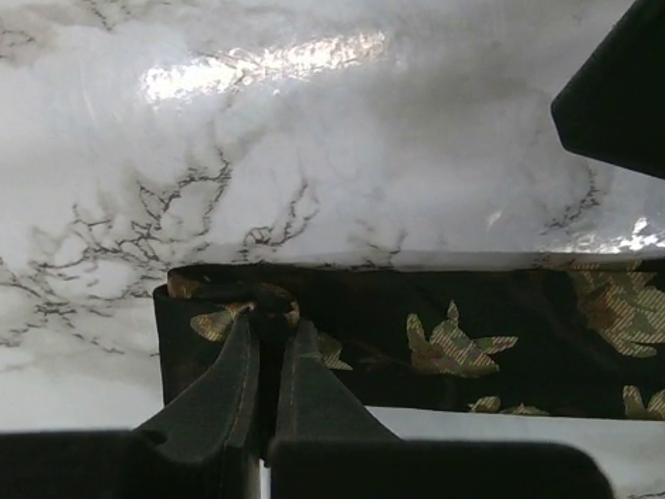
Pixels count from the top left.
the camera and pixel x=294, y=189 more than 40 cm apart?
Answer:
No
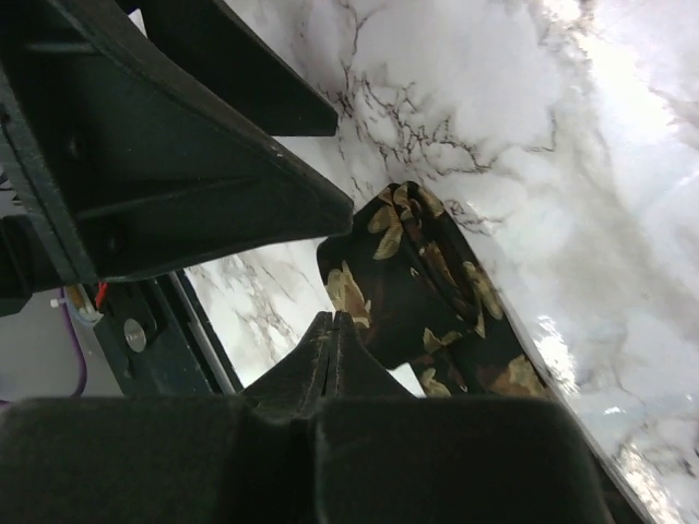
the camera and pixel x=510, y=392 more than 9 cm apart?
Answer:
Yes
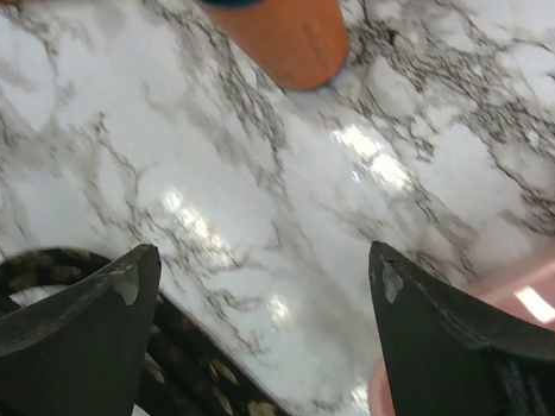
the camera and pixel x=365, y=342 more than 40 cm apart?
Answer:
No
